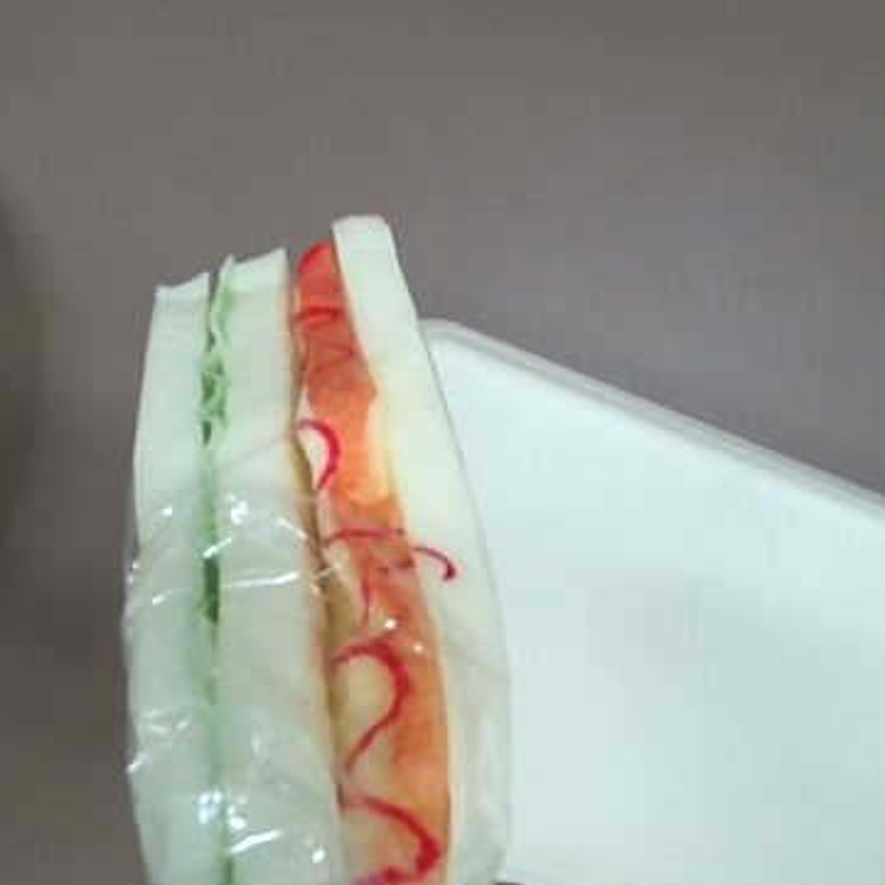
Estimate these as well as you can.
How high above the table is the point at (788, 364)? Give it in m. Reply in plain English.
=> Its height is 0.000 m.
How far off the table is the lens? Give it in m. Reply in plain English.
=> It's 0.471 m up.
